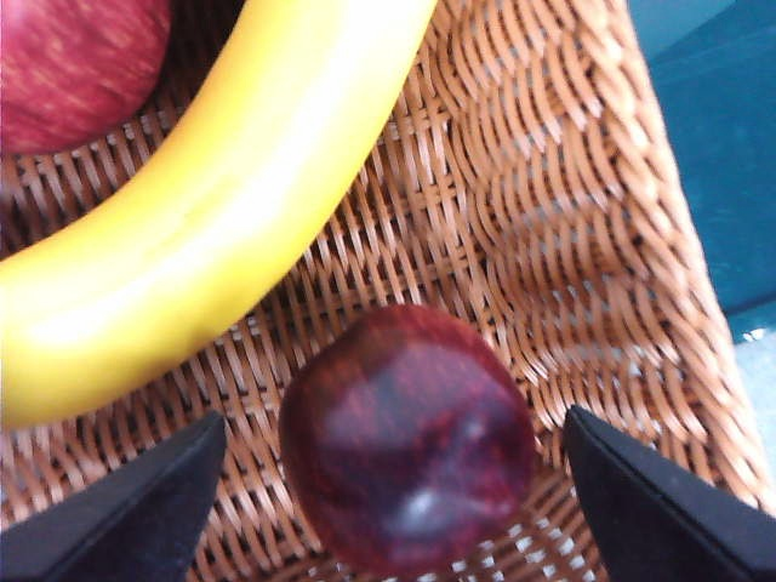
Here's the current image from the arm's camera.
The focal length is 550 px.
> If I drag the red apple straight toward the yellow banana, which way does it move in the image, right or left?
right
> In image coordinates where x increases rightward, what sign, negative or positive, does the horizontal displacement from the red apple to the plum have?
positive
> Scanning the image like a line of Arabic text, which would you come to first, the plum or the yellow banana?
the plum
